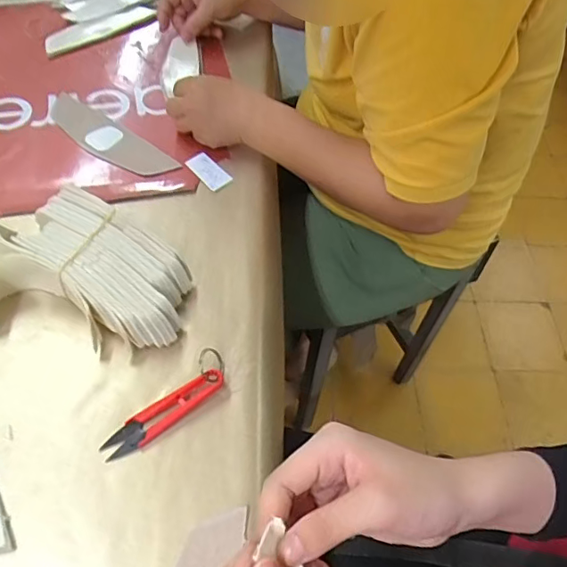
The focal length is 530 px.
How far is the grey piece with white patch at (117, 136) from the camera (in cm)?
59.2
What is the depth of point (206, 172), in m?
0.57
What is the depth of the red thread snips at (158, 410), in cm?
41.8
